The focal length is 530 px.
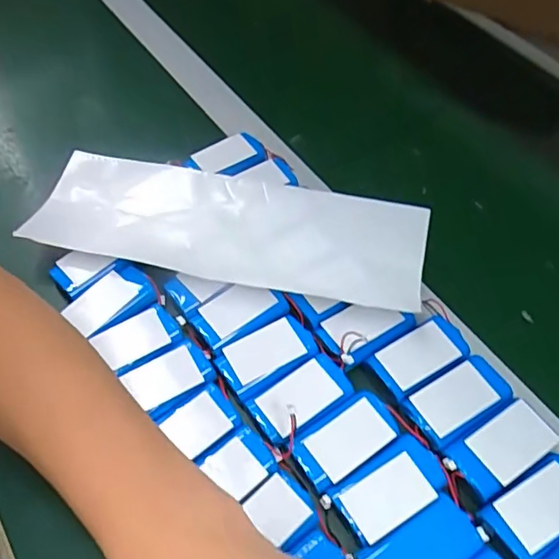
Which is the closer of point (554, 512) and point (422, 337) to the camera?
point (554, 512)

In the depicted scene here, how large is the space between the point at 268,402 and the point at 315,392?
31 mm

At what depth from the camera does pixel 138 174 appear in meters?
0.445

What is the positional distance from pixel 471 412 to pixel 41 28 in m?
0.759

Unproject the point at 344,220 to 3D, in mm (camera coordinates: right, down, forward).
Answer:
(49, -44, 407)

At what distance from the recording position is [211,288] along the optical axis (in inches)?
14.86

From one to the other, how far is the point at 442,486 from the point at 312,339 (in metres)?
0.121

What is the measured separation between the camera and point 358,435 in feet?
1.088

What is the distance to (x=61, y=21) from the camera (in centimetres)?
72.2

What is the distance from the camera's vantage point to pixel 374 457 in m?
0.325

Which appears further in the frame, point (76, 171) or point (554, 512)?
point (76, 171)

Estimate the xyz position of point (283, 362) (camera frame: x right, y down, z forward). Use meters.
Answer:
(0.003, 0.056, 0.354)

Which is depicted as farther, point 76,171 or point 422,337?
point 76,171

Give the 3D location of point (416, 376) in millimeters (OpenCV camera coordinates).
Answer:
(89, 64, 351)

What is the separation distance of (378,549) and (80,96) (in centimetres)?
79.9

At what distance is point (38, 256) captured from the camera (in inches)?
15.54

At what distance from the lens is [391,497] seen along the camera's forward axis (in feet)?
1.028

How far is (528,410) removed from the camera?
1.133 ft

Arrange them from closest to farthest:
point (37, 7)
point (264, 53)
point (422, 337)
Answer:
point (422, 337)
point (37, 7)
point (264, 53)

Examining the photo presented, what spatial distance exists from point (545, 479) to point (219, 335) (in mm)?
219

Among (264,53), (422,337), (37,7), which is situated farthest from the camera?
(264,53)

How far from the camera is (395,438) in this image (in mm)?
332

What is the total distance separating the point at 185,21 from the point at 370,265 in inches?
36.61
